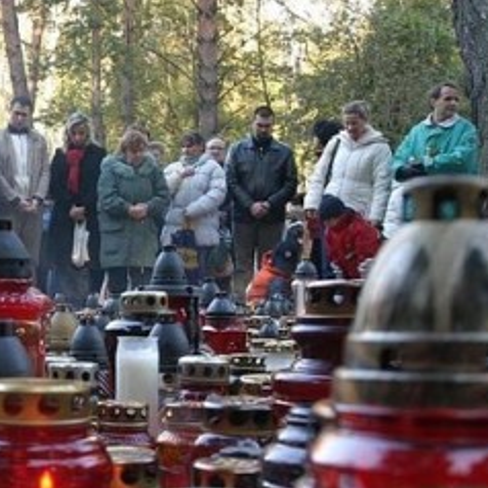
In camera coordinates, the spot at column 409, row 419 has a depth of 0.93 meters.
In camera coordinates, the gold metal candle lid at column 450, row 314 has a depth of 0.93 meters.
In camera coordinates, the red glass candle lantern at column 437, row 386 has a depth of 0.92 meters.
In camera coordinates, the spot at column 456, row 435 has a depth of 0.93 meters.
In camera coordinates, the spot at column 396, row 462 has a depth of 0.93 meters.
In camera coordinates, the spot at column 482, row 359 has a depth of 0.92 meters.
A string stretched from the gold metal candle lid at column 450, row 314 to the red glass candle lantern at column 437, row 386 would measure 0.04 meters.
